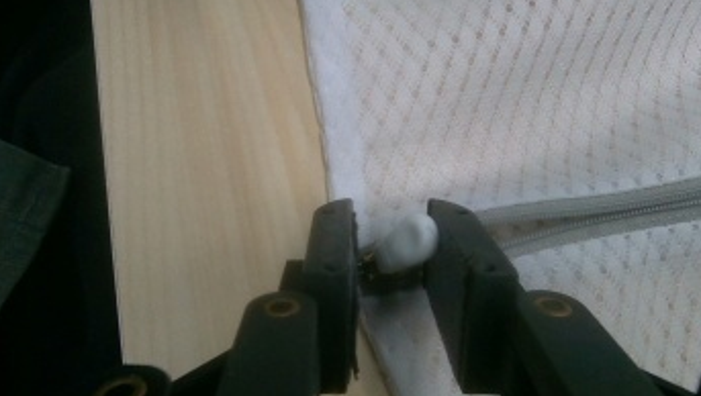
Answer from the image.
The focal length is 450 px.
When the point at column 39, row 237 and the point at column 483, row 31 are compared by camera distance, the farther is the point at column 39, row 237.
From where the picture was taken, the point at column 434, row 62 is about 13 cm away.
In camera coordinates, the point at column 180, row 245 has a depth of 12 cm.
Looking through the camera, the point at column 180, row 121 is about 13 cm away.
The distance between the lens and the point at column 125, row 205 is 12 cm.
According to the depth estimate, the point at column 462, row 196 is 13 cm from the camera.
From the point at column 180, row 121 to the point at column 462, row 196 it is 8 cm.
